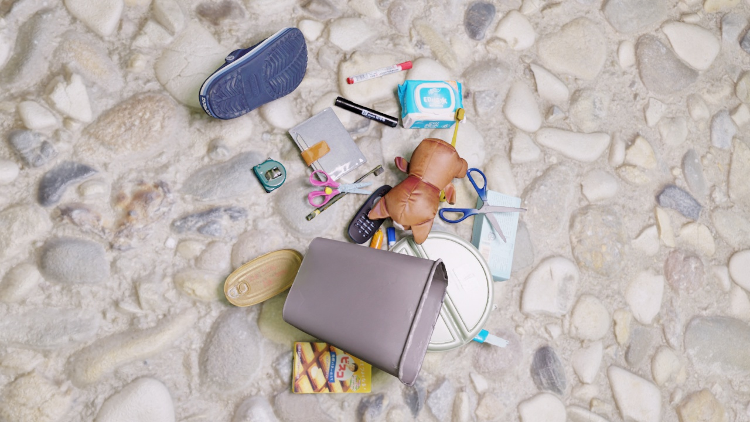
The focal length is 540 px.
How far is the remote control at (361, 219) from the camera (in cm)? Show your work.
Opposite edges: (391, 186), (351, 241)
Physical size across the line of sight ≈ 13.0 cm
Size in the image = √((391 - 351)² + (241 - 186)²) = 68 px
Depth = focal length · physical size / size in the image = 540 · 13.0 / 68 = 103.2 cm
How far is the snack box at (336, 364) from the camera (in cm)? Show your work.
Opposite edges: (292, 367), (371, 367)
Physical size across the line of sight ≈ 14.1 cm
Size in the image = 371 - 292 = 79 px
Depth = focal length · physical size / size in the image = 540 · 14.1 / 79 = 96.4 cm
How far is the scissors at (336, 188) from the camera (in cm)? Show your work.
Opposite edges: (309, 180), (371, 183)
Physical size across the line of sight ≈ 11.9 cm
Size in the image = √((371 - 309)² + (183 - 180)²) = 62 px
Depth = focal length · physical size / size in the image = 540 · 11.9 / 62 = 103.6 cm
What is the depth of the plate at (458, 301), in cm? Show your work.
Opposite edges: (410, 234), (455, 348)
Physical size across the line of sight ≈ 22.8 cm
Size in the image = √((455 - 410)² + (348 - 234)²) = 123 px
Depth = focal length · physical size / size in the image = 540 · 22.8 / 123 = 100.1 cm
